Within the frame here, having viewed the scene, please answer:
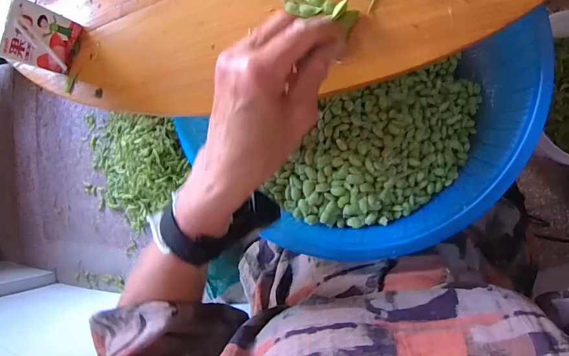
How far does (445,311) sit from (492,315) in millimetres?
39

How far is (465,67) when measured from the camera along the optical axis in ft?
1.498

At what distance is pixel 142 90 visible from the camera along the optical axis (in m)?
0.376

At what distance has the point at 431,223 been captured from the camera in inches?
14.51

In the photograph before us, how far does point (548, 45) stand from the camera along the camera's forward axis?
302 mm

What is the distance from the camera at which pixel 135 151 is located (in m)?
1.176

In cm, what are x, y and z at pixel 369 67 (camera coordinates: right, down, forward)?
(7.1, -9.0, 31.5)

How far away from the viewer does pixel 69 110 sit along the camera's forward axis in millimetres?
1327

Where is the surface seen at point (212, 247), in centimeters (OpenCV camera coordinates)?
(-5.7, 5.6, 30.9)

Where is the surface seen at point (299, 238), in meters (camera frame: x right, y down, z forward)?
(0.015, 0.063, 0.409)

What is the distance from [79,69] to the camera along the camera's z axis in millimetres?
397

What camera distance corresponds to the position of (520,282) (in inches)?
15.38

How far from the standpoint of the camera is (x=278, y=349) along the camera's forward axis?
29.2 cm
